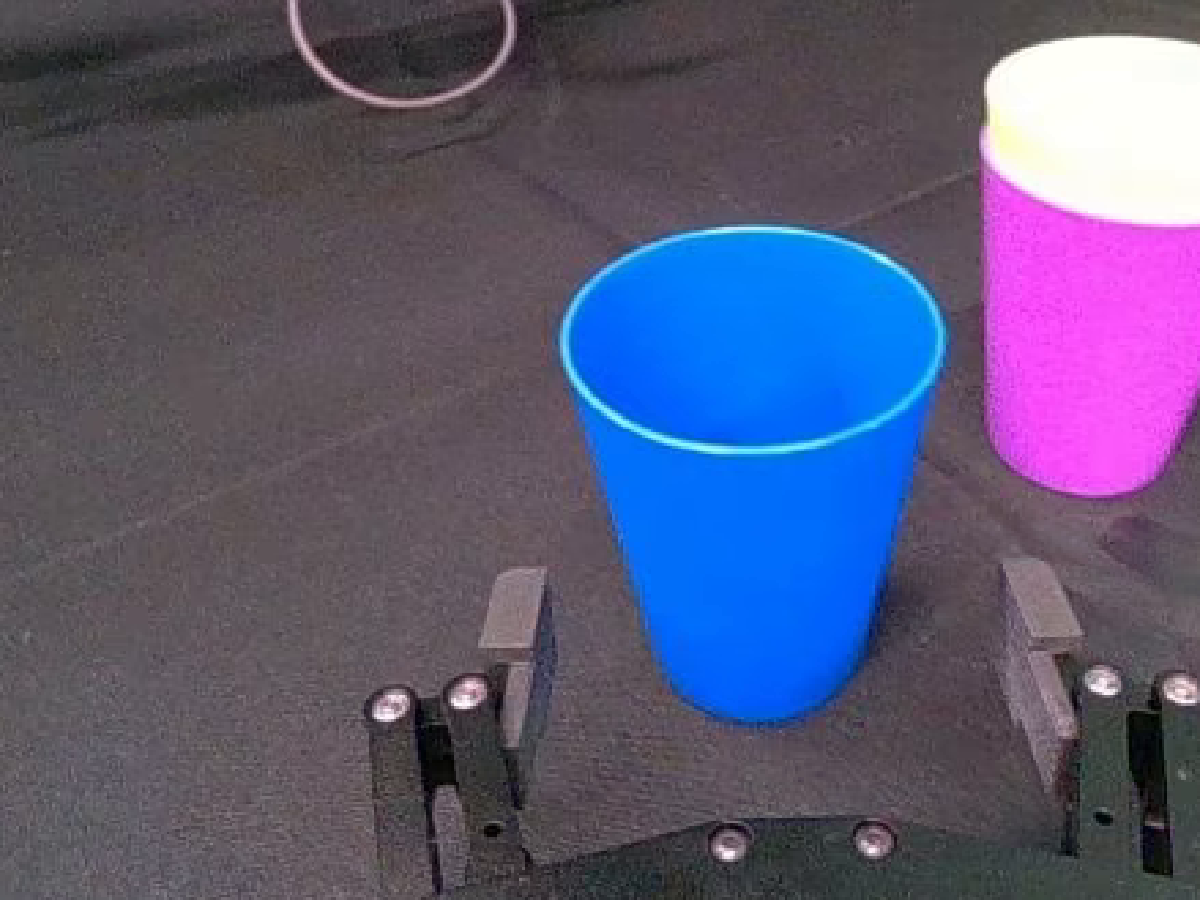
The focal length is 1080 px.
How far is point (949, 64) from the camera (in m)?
0.468
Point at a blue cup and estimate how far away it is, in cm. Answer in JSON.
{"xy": [753, 367], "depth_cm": 22.1}
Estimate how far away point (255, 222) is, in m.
0.381
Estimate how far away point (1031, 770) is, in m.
0.200
